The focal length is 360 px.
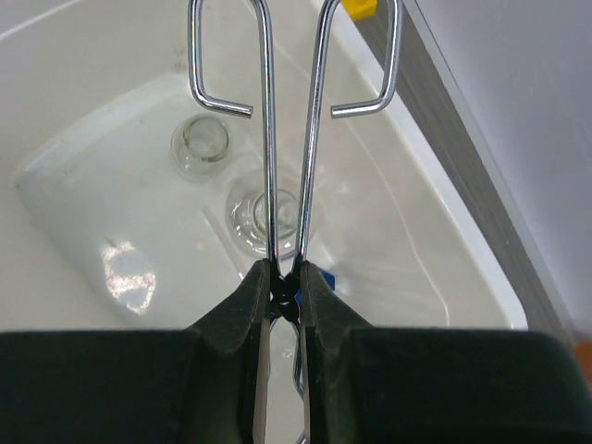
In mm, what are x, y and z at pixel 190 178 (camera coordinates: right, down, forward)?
(-90, -42, 323)

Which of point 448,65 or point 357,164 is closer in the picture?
point 357,164

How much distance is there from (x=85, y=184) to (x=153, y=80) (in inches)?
4.11

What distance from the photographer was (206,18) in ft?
0.799

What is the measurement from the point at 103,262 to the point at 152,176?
0.271ft

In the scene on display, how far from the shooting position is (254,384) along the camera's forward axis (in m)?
0.063

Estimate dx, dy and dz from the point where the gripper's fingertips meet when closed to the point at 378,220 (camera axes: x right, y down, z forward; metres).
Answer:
(0.064, -0.022, 0.106)

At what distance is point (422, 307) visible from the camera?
271 millimetres

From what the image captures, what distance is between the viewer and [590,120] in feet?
1.137

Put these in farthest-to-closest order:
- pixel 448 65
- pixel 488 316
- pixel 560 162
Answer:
1. pixel 448 65
2. pixel 560 162
3. pixel 488 316

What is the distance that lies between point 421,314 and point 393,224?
81 mm

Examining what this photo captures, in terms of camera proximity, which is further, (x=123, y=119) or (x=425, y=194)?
(x=123, y=119)

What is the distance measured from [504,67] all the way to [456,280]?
284mm

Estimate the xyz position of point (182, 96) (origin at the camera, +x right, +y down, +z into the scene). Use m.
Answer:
(-0.096, -0.115, 0.320)

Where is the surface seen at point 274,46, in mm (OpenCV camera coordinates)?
(-10, -107, 216)

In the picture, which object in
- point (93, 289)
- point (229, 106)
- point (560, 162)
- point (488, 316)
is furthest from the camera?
point (560, 162)

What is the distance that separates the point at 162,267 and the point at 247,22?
0.206 metres

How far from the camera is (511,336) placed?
0.034 m

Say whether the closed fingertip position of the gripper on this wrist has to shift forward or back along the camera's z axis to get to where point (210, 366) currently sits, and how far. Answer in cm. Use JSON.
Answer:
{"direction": "back", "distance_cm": 10.5}

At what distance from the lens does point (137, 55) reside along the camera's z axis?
0.257 m

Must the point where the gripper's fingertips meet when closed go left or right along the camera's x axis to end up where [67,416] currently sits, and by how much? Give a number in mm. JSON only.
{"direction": "left", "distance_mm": 17}

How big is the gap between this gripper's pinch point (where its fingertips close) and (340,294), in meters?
0.235

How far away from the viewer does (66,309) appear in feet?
0.956

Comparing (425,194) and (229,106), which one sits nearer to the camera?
(229,106)

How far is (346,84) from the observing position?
0.192 m

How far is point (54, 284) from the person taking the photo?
11.37 inches

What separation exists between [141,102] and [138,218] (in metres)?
0.100
